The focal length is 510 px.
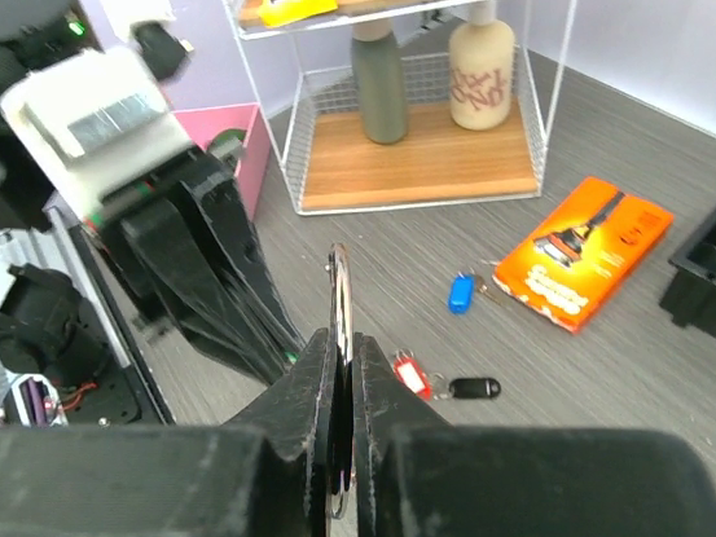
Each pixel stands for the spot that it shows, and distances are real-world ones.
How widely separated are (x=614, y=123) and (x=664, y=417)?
39.4 centimetres

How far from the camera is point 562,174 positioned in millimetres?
622

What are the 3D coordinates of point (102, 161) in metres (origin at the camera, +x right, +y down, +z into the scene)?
(-0.102, -0.043, 0.201)

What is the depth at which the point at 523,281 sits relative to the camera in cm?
51.5

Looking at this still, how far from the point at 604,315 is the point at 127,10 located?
47.9cm

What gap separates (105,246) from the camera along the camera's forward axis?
210 mm

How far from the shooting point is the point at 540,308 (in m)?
0.494

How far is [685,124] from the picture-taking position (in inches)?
25.08

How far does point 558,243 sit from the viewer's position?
0.537 metres

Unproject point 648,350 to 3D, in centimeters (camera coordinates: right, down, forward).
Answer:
(27.3, 7.7, 47.3)

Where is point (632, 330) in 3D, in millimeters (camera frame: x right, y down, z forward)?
(265, 60, 487)

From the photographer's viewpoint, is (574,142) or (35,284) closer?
(35,284)

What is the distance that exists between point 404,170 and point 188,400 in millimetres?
379

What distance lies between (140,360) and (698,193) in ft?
2.158

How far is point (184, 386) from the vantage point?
53.3 cm

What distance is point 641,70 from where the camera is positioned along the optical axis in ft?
2.210

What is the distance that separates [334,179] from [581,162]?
31.0 centimetres

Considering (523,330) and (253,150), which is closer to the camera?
(523,330)

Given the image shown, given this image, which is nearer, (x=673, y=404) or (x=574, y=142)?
(x=673, y=404)

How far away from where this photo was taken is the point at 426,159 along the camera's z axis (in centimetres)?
66.0

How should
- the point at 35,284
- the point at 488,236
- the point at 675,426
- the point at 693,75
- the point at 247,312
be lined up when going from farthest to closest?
the point at 693,75, the point at 488,236, the point at 35,284, the point at 675,426, the point at 247,312

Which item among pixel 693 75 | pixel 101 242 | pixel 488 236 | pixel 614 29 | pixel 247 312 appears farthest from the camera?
pixel 614 29

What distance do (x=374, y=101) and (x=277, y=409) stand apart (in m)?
0.601
